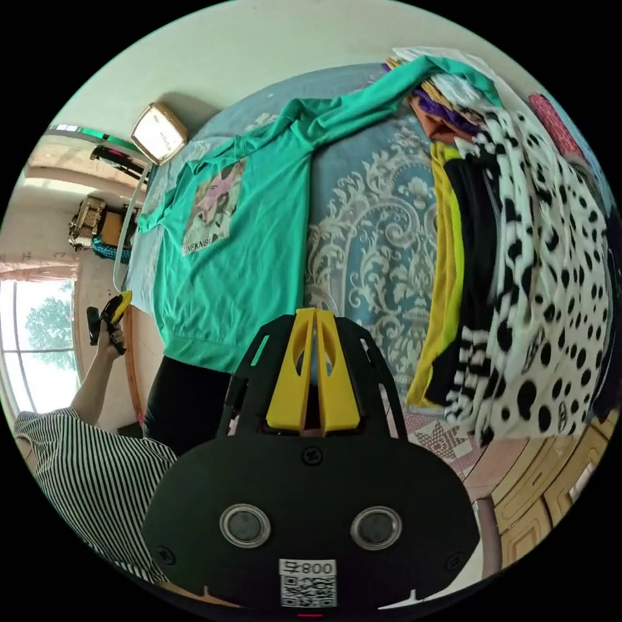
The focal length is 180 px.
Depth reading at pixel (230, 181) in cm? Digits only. 37.1
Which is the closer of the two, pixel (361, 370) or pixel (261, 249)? pixel (361, 370)
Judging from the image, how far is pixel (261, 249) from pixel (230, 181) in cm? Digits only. 26.3
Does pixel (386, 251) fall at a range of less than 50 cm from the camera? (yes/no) yes
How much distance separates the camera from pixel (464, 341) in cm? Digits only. 13.7
